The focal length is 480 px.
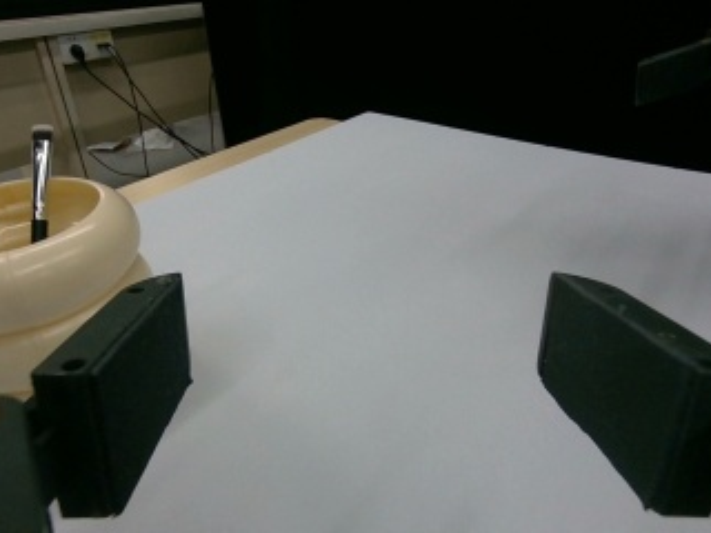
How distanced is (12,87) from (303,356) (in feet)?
4.980

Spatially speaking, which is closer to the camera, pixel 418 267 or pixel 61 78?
pixel 418 267

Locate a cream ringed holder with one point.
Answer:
(5, 280)

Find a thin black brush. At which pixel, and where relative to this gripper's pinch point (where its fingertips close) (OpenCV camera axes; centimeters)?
(41,183), offset (-15.4, -4.7, 10.8)

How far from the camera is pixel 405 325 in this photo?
0.952 feet

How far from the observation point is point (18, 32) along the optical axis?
1.229 meters

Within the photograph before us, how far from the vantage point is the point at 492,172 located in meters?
0.501

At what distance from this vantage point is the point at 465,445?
0.219 m

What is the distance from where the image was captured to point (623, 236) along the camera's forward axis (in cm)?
39.1

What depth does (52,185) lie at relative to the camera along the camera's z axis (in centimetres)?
23.4

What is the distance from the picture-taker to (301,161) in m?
0.524

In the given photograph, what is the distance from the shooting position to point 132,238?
0.211 metres

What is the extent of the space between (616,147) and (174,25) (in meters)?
1.414

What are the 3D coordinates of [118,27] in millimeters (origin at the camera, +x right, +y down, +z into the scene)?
(-736, -744, 1440)

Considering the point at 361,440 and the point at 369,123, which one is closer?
the point at 361,440

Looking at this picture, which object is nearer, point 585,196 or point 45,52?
point 585,196

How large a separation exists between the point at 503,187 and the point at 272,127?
1157mm

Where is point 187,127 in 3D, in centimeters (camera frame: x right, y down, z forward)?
(-63.0, -52.2, 176.4)

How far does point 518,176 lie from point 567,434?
1.043ft
